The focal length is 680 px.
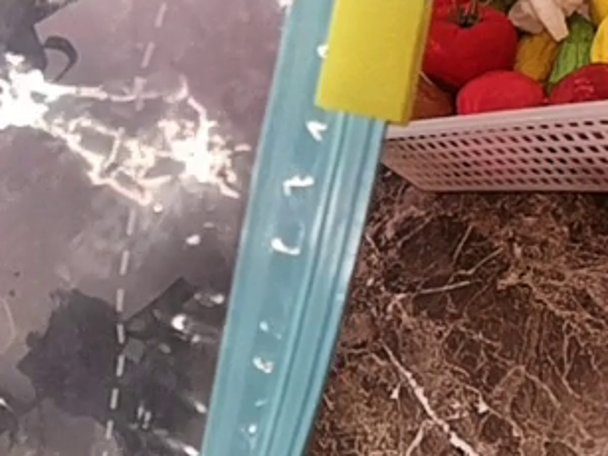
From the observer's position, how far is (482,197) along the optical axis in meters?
0.526

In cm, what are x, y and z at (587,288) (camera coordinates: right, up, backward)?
(17.6, -3.5, -39.7)

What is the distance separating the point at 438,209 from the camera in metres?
0.553

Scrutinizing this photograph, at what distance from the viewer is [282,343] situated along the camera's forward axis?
72mm

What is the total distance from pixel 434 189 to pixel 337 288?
0.502 metres

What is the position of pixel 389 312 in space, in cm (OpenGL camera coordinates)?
(6.4, -6.2, -50.6)

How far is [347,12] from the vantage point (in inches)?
2.60

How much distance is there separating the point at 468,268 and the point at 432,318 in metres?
0.045

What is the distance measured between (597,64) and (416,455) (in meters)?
0.269

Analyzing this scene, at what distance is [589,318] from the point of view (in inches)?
14.99

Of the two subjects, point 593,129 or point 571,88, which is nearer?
point 593,129

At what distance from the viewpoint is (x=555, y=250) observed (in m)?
0.435

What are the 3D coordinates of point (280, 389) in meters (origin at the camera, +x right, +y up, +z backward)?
(-0.002, -0.018, -0.073)

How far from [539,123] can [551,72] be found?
0.155m

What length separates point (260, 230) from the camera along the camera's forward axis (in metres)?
0.071

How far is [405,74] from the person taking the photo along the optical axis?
66 mm

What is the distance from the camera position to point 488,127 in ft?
1.350

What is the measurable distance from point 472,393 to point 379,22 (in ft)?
1.209

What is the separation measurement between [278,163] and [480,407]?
356mm
